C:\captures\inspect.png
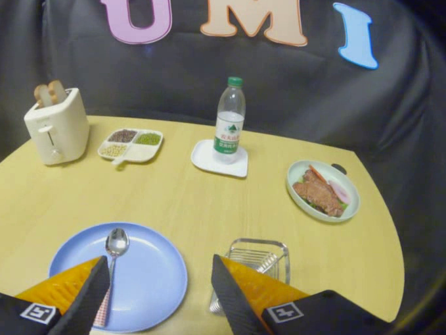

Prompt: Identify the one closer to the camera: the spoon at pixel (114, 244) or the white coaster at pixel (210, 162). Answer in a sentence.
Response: It's the spoon.

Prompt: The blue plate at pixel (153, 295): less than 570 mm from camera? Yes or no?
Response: Yes.

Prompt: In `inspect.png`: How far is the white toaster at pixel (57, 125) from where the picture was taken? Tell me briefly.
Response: Looks like 379 mm.

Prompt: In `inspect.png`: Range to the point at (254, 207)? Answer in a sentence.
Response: It's 428 mm away.

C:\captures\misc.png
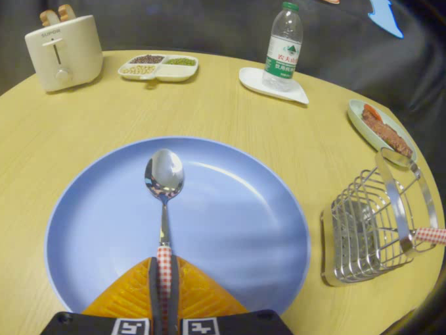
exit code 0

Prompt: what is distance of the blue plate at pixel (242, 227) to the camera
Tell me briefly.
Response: Looks like 186 mm.

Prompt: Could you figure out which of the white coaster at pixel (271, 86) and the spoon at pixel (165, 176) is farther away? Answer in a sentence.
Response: It's the white coaster.

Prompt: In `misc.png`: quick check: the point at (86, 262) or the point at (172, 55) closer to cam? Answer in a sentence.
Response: The point at (86, 262) is closer.

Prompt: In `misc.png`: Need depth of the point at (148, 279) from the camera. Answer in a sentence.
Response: Its depth is about 105 mm.

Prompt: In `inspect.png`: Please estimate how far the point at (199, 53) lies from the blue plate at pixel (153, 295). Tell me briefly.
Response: Estimated: 722 mm.

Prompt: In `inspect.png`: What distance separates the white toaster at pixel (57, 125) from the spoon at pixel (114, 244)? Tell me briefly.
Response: 343 mm

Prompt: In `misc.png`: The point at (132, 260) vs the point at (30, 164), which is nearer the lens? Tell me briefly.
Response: Closer: the point at (132, 260)

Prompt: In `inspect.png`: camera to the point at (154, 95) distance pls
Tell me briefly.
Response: Roughly 717 mm.

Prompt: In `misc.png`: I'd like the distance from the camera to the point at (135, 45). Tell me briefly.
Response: Somewhere near 587 mm.

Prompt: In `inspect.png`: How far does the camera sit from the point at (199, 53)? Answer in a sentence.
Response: The point at (199, 53) sits about 599 mm away.

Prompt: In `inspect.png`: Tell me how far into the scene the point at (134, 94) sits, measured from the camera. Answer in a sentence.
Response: It's 717 mm away.

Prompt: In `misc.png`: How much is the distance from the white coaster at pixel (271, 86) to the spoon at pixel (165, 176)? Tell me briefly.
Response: About 328 mm.

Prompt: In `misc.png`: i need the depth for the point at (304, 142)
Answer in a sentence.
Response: The depth is 305 mm.

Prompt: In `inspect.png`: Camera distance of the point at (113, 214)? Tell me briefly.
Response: Somewhere near 359 mm.

